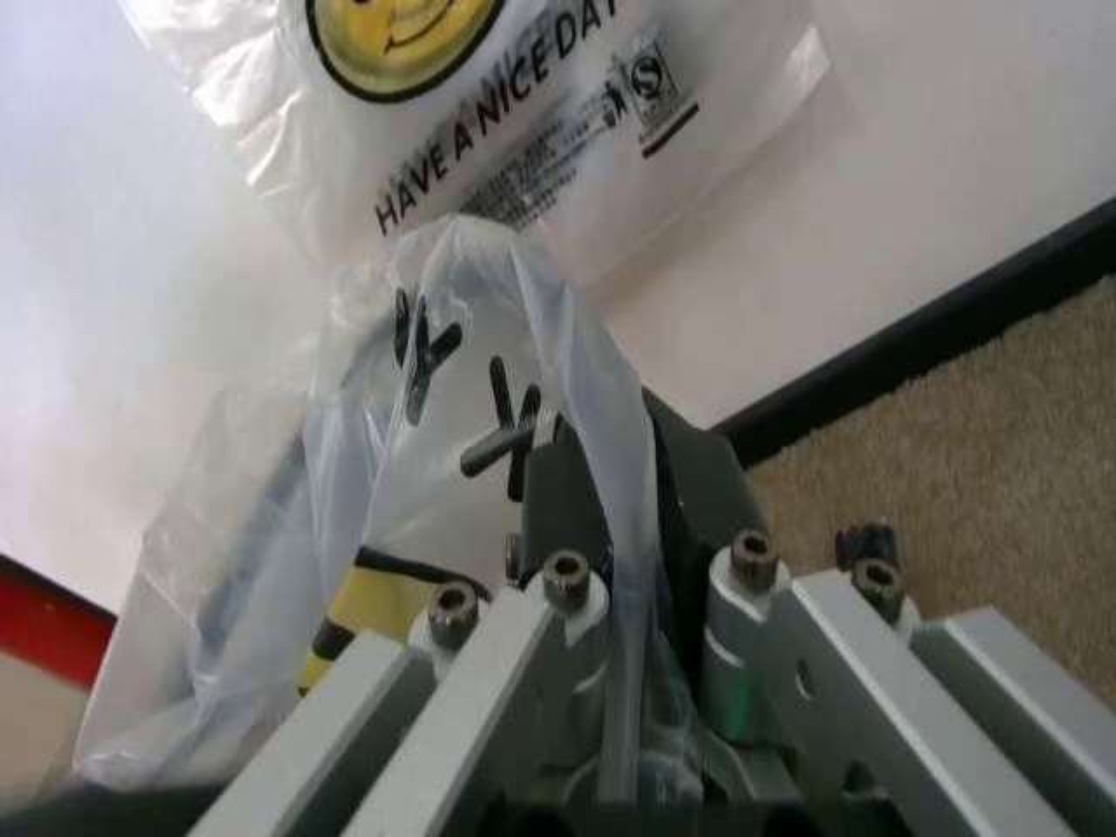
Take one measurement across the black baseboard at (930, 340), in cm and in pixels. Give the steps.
Real span ≈ 4.4 cm
Endpoints: (915, 313), (943, 361)
Apparent span = √((943 − 915)² + (361 − 313)²) = 56 px
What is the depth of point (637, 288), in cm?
43.4
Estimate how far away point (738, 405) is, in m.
0.498
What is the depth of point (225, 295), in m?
0.455
